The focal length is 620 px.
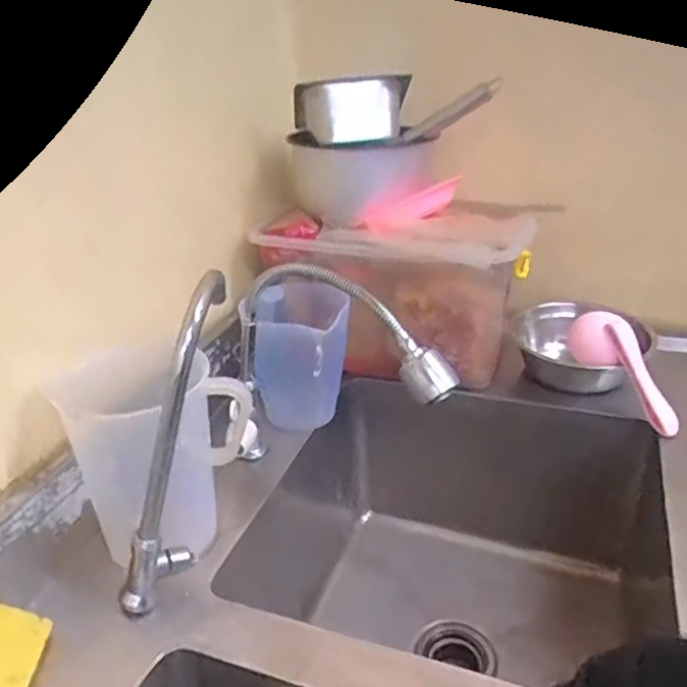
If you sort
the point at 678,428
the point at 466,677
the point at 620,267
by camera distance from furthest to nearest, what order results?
the point at 620,267 → the point at 678,428 → the point at 466,677

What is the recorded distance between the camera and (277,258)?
932 millimetres

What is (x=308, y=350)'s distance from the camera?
0.800 meters

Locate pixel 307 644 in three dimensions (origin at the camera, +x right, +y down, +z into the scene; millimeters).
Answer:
(-33, 278, 571)

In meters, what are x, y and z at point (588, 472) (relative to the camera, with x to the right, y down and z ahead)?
(0.389, 0.205, 0.985)

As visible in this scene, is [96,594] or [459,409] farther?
[459,409]

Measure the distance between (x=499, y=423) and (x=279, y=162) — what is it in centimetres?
54.0

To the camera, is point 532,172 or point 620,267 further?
point 620,267

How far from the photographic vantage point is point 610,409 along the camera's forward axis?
929mm

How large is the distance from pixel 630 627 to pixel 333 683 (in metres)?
0.596

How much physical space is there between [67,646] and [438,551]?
1.950 ft

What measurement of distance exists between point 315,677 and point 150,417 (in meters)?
0.269

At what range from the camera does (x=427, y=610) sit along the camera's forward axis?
95.4cm

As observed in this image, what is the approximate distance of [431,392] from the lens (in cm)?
59.5

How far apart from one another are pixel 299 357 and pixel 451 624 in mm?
455

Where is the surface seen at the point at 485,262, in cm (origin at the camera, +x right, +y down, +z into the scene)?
(18.7, -10.6, 81.4)

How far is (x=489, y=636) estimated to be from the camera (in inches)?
36.50

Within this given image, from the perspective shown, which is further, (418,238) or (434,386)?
(418,238)

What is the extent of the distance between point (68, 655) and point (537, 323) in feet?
2.633

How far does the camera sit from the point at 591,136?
0.620 meters

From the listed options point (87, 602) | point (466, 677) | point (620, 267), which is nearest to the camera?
point (466, 677)

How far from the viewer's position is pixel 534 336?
1.006 meters

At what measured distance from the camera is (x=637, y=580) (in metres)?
0.933
